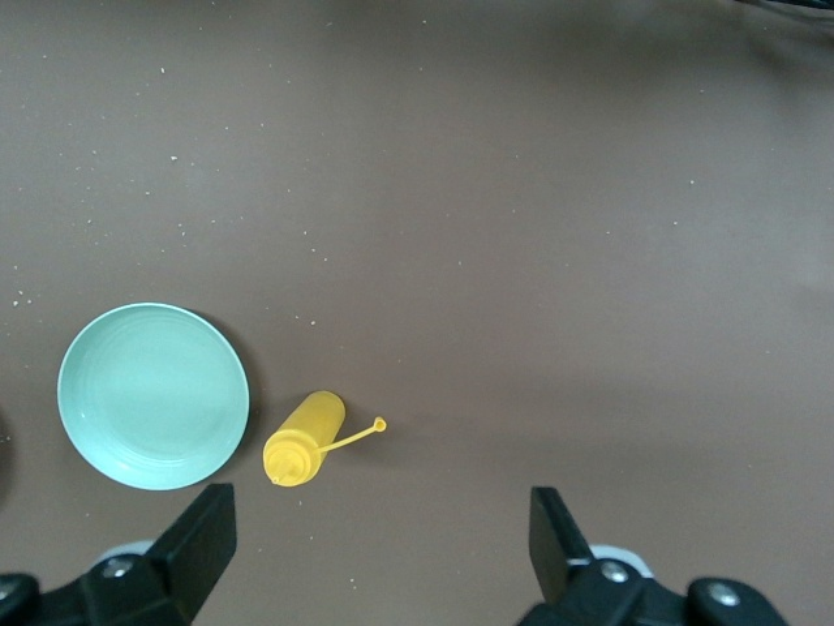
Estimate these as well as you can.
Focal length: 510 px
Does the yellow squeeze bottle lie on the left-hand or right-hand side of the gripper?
Left
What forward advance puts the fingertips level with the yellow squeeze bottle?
9.2 inches
